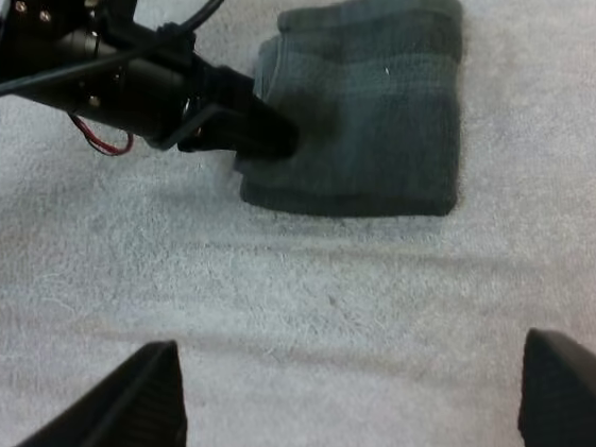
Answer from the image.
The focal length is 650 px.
How far from the camera would you say the spot at pixel (x=402, y=306) is?
A: 1604 mm
B: 813 mm
C: 412 mm

C

Does the spot at pixel (x=53, y=209) or the spot at pixel (x=471, y=317) sit farther from the camera?
A: the spot at pixel (x=53, y=209)
B: the spot at pixel (x=471, y=317)

A

Calculate the distance from the spot at pixel (x=471, y=317) to the spot at pixel (x=20, y=2).
A: 679 mm
B: 453 mm
C: 302 mm

C

Measure the straight-line distance from the spot at pixel (x=308, y=109) to the spot at pixel (x=584, y=108).
A: 179 mm
B: 331 mm

A

Does the spot at pixel (x=584, y=108) appear closer to the camera than the spot at pixel (x=37, y=342) in this picture?
A: No
B: Yes

B

Find the difference in distance from the camera, the spot at pixel (x=308, y=109) versus the spot at pixel (x=20, y=2).
A: 86 mm
B: 129 mm
C: 194 mm

B

